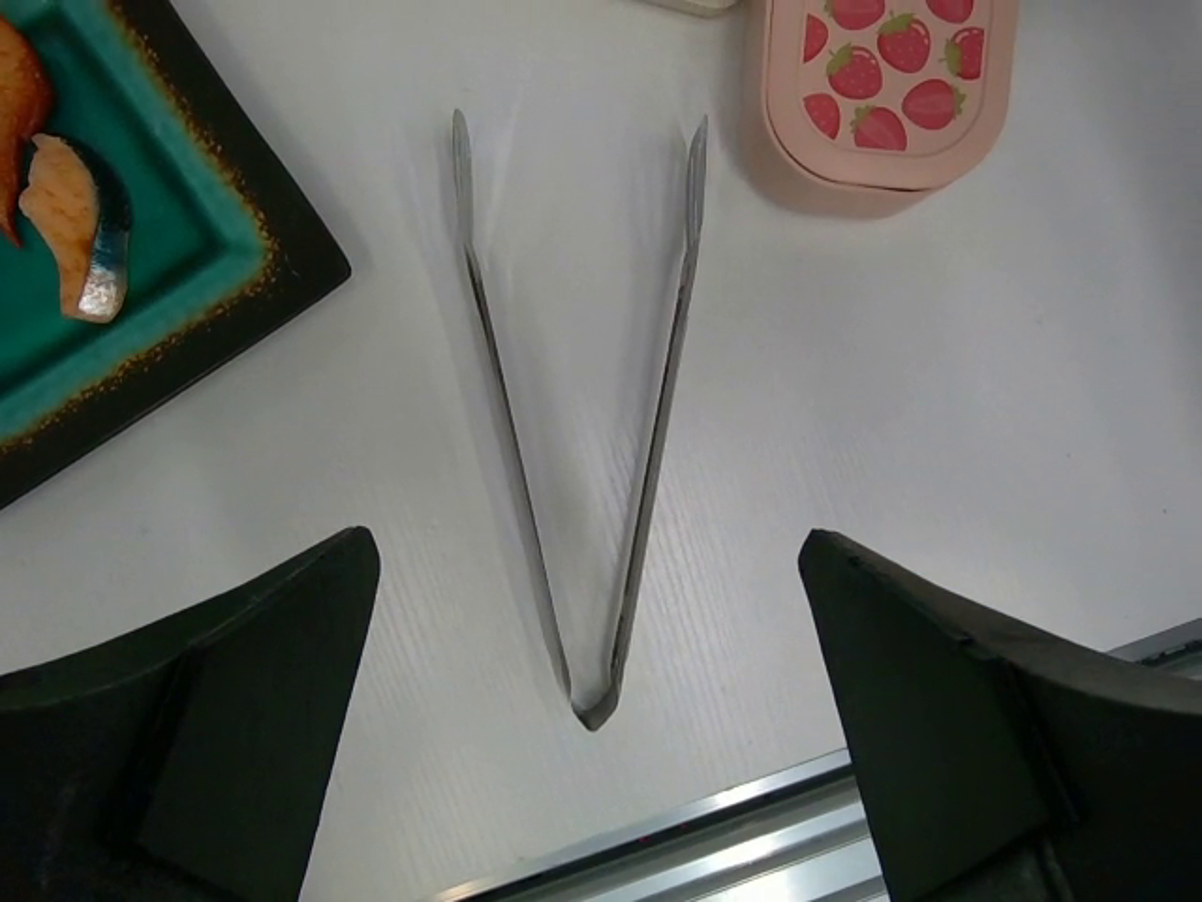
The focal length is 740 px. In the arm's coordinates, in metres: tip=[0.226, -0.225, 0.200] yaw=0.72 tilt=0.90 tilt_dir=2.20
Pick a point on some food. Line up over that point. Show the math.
Food: pixel (72, 202)
Where the gripper would land: (549, 510)
Offset right in the image: about -0.200 m
Offset up in the image: about 0.125 m
Image right, in the arm's axes = (cos(yaw), sin(yaw)) = (cos(0.72), sin(0.72)) = (0.752, 0.659)
Image up, in the arm's axes = (-sin(yaw), cos(yaw)) = (-0.659, 0.752)
Move = offset right * image right + offset up * image up = -0.200 * (0.752, 0.659) + 0.125 * (-0.659, 0.752) = (-0.233, -0.038) m
Target = tip + move = (0.226, -0.225) + (-0.233, -0.038) = (-0.007, -0.263) m
Length of the move = sqrt((-0.233)^2 + (-0.038)^2) = 0.236 m
Lined up before moving (within 0.02 m)? 0.236 >= 0.02, so no
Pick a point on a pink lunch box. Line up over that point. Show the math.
Pink lunch box: pixel (878, 98)
Where the gripper would land: (549, 510)
Offset right in the image: about 0.132 m
Offset up in the image: about 0.176 m
Image right, in the arm's axes = (cos(yaw), sin(yaw)) = (cos(0.72), sin(0.72)) = (0.752, 0.659)
Image up, in the arm's axes = (-sin(yaw), cos(yaw)) = (-0.659, 0.752)
Move = offset right * image right + offset up * image up = 0.132 * (0.752, 0.659) + 0.176 * (-0.659, 0.752) = (-0.017, 0.219) m
Target = tip + move = (0.226, -0.225) + (-0.017, 0.219) = (0.209, -0.006) m
Length of the move = sqrt((-0.017)^2 + 0.219^2) = 0.220 m
Lined up before moving (within 0.02 m)? 0.220 >= 0.02, so no
